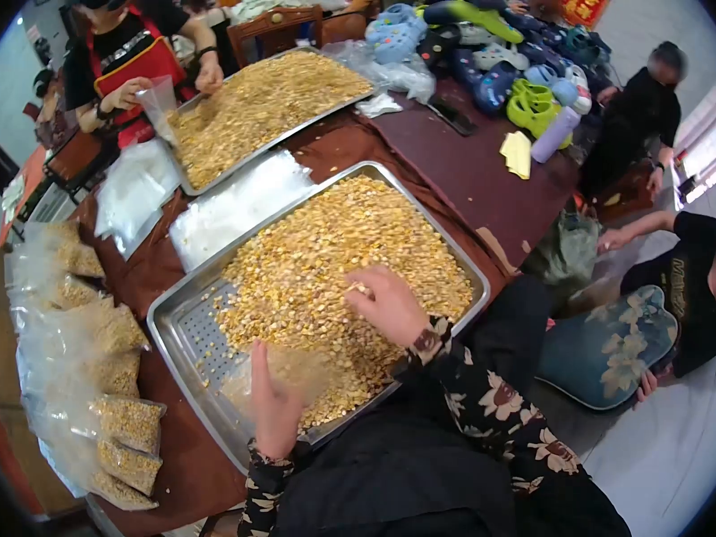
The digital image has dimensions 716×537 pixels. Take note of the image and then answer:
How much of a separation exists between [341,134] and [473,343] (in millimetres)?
590

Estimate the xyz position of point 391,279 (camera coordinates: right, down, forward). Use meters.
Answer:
(0.042, 0.014, 0.345)

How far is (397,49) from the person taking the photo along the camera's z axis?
67.7cm

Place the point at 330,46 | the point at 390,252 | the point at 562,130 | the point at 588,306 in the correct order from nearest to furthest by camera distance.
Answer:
the point at 390,252, the point at 562,130, the point at 330,46, the point at 588,306

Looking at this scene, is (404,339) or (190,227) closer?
(404,339)

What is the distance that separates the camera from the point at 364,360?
440 millimetres

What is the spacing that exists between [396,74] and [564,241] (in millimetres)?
1017

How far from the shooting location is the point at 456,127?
0.701 m

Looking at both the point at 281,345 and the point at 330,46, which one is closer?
the point at 281,345

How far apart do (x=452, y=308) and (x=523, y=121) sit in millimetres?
683

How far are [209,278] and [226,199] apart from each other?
175 mm

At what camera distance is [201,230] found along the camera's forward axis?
512 millimetres

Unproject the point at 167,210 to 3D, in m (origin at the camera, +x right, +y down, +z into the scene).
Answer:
(-0.453, -0.131, 0.531)

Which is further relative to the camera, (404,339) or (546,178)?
(546,178)

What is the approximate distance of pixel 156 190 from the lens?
53.2 centimetres

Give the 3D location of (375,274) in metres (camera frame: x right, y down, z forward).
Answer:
(0.022, 0.007, 0.354)

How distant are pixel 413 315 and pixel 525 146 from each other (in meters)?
0.754

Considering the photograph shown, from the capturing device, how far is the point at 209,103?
637 millimetres

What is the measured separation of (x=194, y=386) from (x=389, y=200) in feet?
1.725

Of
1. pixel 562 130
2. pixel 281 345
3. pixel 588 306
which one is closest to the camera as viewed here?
pixel 281 345

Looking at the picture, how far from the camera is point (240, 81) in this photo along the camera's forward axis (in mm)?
549

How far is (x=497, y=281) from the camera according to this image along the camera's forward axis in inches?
21.50

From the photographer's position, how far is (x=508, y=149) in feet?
2.251
